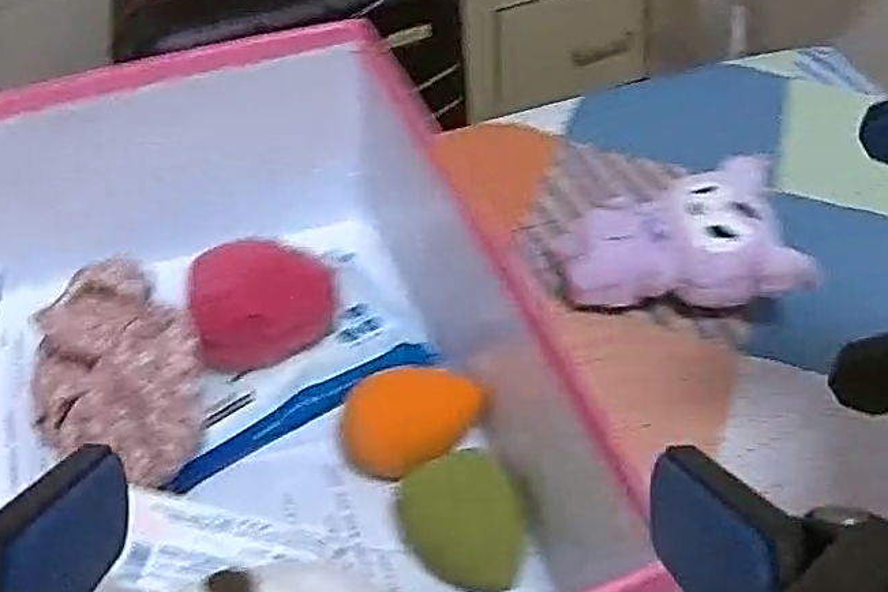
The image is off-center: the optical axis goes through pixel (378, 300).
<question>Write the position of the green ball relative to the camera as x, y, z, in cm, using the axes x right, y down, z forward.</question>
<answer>[2.8, 9.6, 32.9]</answer>
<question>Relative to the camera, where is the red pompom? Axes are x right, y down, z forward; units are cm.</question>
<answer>[-4.5, 2.7, 38.0]</answer>
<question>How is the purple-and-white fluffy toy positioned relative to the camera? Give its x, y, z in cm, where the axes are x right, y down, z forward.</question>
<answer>[14.1, 1.0, 41.5]</answer>
